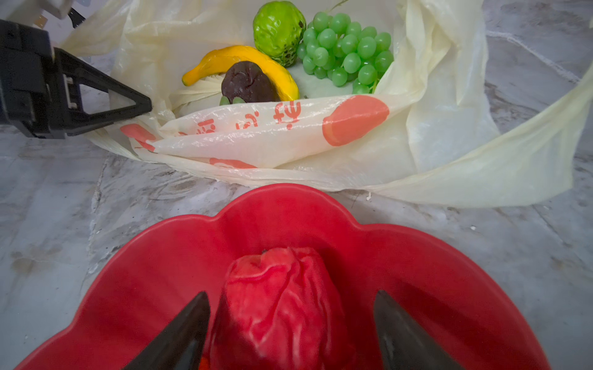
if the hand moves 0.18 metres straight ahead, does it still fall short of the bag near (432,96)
no
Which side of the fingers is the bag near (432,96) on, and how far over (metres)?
In the left-right direction, the bag near (432,96) is displaced from the claw by 0.092 metres to the right.
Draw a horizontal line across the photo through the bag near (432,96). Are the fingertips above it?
No.
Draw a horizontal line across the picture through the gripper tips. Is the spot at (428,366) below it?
Yes.
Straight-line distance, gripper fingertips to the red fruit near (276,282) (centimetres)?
The red fruit near (276,282) is located 1.5 centimetres from the end effector's fingertips.
